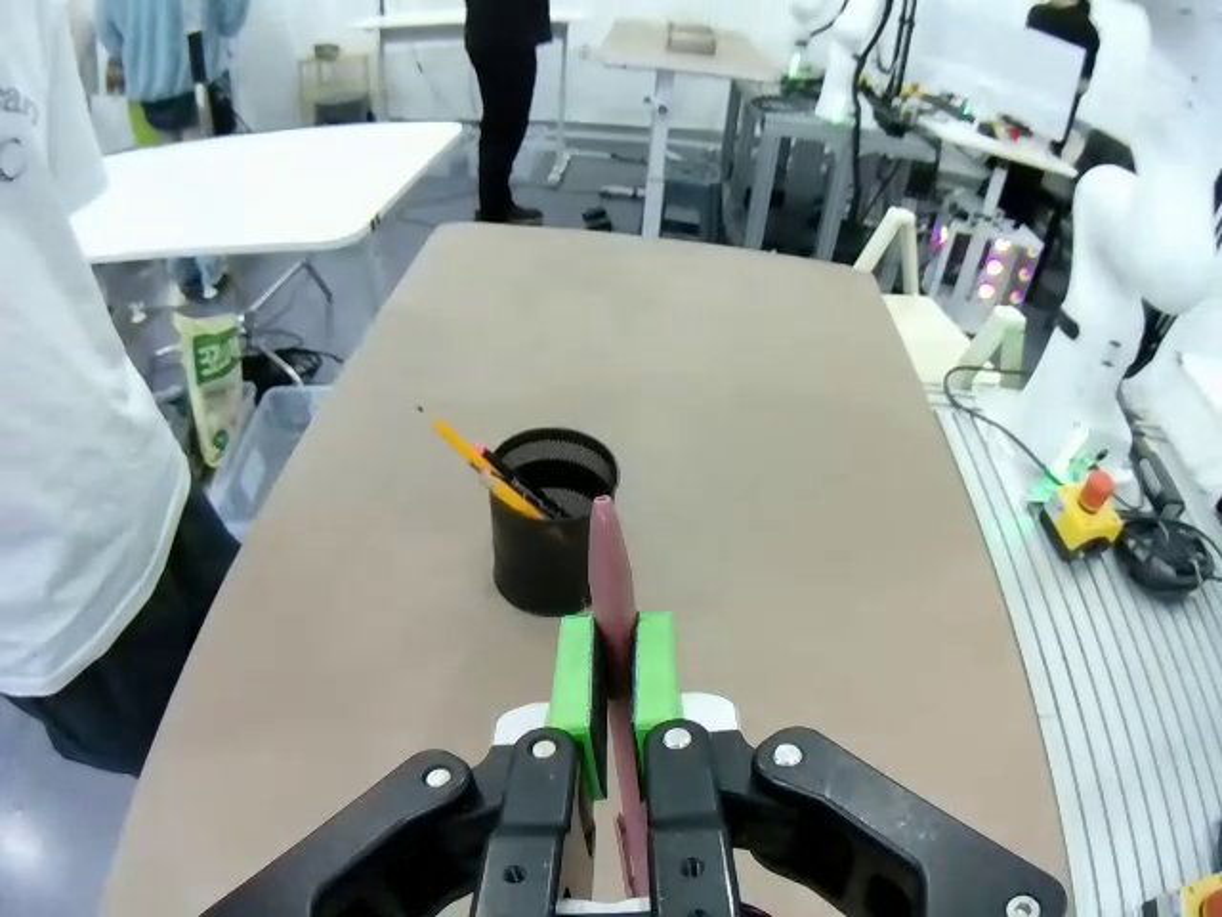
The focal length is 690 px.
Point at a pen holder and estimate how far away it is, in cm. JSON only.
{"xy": [541, 554], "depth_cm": 42.0}
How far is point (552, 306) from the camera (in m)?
0.753
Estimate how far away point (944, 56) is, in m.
2.204
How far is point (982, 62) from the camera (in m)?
2.093
